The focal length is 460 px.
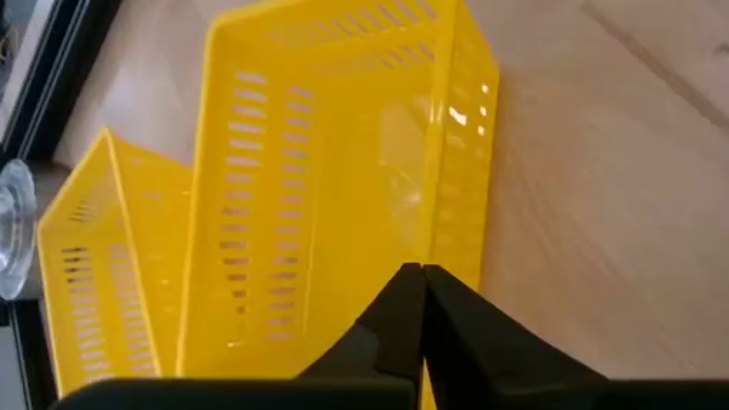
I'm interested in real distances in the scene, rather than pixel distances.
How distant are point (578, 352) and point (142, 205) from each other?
0.205m

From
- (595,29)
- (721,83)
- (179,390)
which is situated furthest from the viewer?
(595,29)

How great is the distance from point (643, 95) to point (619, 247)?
46 millimetres

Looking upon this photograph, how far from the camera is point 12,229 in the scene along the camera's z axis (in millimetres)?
390

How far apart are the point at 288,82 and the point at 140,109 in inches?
7.80

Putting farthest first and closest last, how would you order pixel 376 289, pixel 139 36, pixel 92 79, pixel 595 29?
pixel 92 79, pixel 139 36, pixel 376 289, pixel 595 29

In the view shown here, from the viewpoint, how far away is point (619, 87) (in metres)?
0.139

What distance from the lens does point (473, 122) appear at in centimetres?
14.4

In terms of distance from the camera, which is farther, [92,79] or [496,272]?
[92,79]

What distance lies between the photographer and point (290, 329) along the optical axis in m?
0.205

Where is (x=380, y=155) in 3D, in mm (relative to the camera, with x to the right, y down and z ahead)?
(7, -20, 189)

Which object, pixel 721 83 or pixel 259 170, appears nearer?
pixel 721 83

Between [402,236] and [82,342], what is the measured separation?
21.0 cm

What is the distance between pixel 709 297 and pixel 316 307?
14.6 cm

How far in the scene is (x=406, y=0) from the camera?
139mm

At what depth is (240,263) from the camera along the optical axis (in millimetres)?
189

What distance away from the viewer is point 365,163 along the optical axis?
0.636ft

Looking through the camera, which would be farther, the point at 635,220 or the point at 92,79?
the point at 92,79

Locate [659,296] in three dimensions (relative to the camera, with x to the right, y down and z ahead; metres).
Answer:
(0.085, 0.026, 0.130)

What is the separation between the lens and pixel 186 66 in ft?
0.992

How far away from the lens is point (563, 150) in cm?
14.9

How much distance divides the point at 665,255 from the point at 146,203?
0.733ft

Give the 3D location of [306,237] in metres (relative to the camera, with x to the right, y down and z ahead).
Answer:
(-0.026, 0.015, 0.210)
